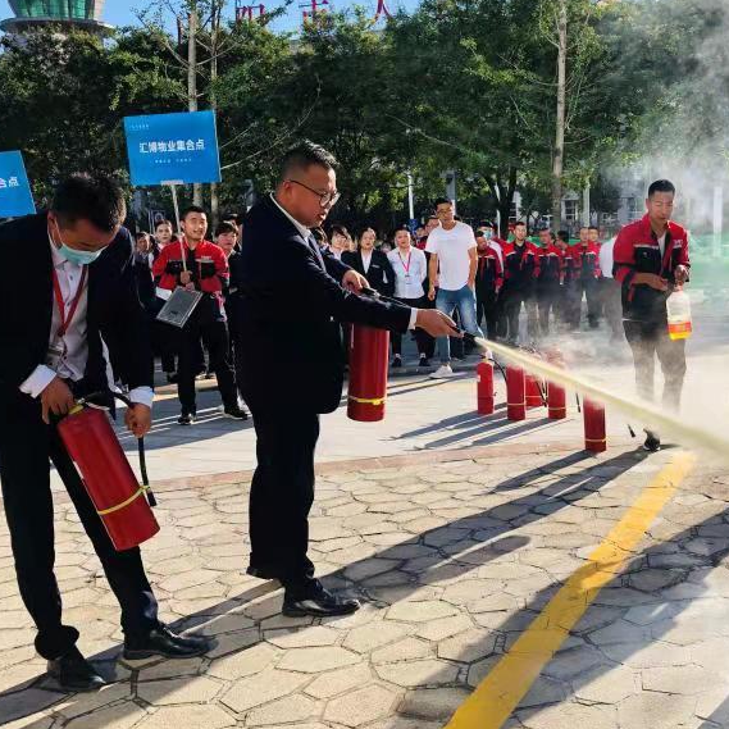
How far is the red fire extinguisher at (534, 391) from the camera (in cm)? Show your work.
Edges: (532, 375), (536, 407)
True span: about 30.6 cm
Span in pixels = sqrt((536 - 532)^2 + (407 - 375)^2) = 32 px
Focal length: about 920 px
Depth = focal length * true span / span in pixels = 920 * 30.6 / 32 = 879.8 cm
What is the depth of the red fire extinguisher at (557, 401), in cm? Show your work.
Edges: (552, 382), (552, 419)
True span: about 34.4 cm
Span in pixels = 419 - 382 = 37 px
Depth = focal length * true span / span in pixels = 920 * 34.4 / 37 = 855.4 cm
